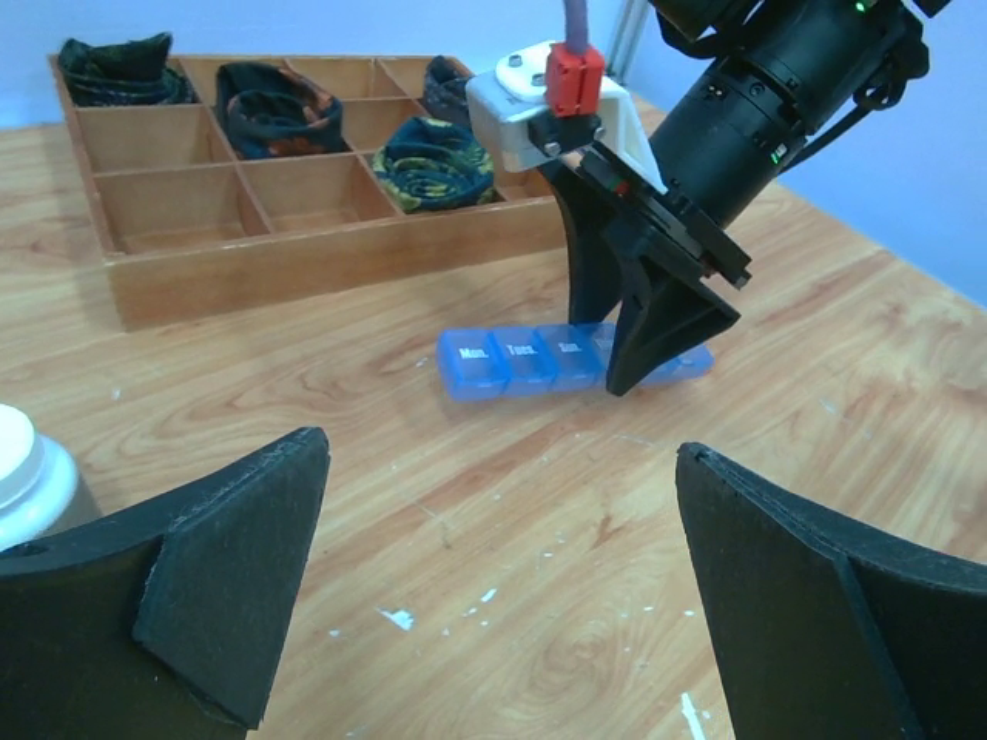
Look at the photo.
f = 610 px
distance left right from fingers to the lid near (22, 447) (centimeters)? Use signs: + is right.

-15.4

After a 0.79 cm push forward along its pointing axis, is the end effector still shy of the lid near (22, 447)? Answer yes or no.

Yes.

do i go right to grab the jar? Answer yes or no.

No.

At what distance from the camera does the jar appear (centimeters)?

19.9

